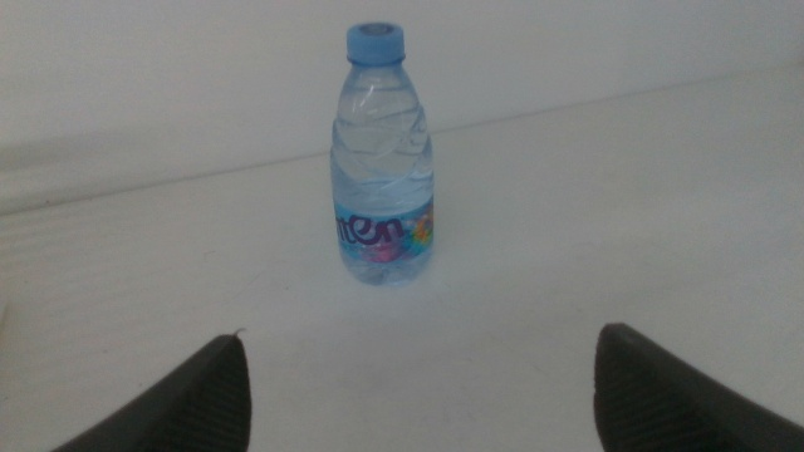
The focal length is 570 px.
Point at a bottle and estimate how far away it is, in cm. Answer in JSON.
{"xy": [381, 152], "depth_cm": 32.7}
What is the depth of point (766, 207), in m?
0.472
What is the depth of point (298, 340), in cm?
35.9
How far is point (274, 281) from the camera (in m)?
0.408
